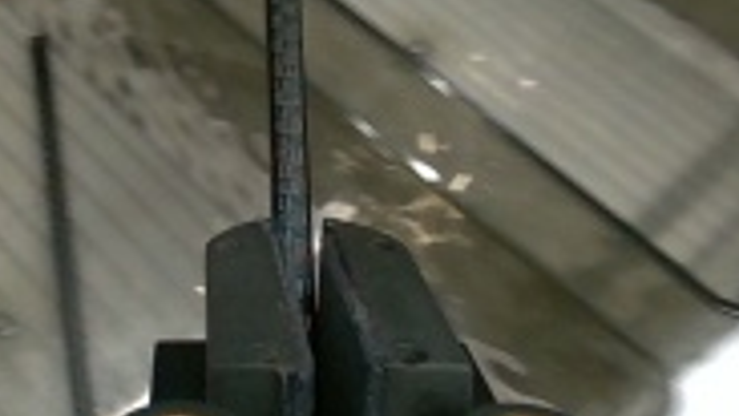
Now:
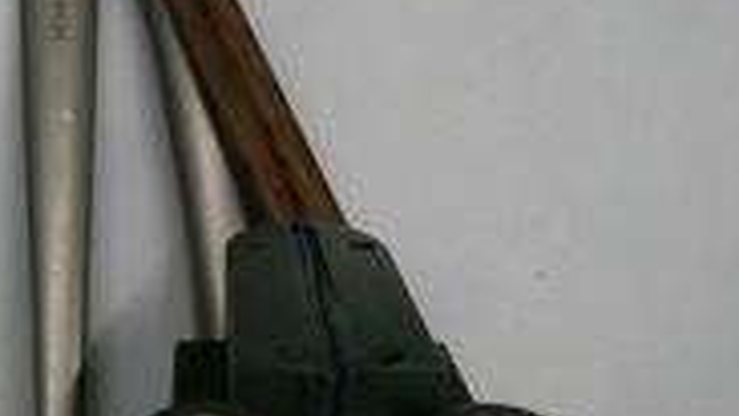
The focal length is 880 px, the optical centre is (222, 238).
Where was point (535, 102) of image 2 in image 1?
out of view
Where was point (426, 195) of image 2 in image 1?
out of view
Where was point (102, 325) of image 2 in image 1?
out of view
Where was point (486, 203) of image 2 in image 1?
out of view
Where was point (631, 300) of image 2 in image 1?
out of view
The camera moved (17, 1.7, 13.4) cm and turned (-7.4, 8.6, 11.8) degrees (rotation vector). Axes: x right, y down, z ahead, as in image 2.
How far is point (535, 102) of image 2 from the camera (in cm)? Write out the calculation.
In image 1: out of view, so can't triangulate
Estimated depth ≈ 14.9 cm
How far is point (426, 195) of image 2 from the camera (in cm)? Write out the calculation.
In image 1: out of view, so can't triangulate
Estimated depth ≈ 13.9 cm
